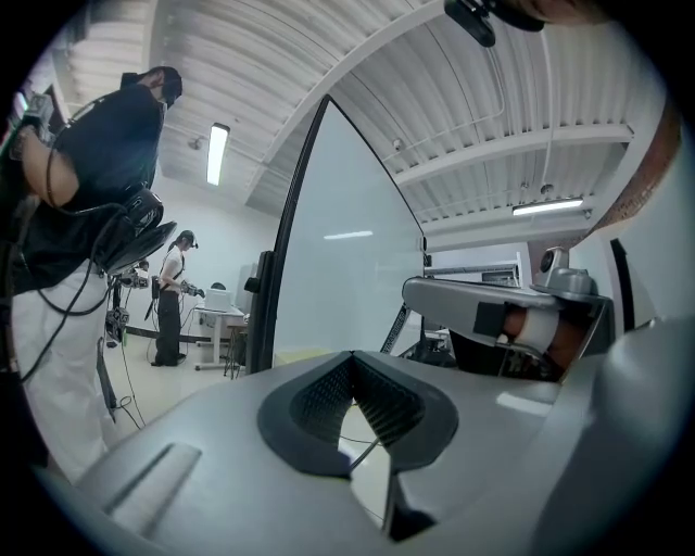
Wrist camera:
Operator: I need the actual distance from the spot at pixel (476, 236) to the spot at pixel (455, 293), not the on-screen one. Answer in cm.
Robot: about 372.4 centimeters
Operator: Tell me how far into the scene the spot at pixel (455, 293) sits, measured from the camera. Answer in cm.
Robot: about 9.2 centimeters
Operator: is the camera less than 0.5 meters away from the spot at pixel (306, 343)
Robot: yes
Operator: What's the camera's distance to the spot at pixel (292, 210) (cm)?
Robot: about 29.7 centimeters
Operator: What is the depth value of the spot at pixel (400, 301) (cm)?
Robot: about 78.4 centimeters
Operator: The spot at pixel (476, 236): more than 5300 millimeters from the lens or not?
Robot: no
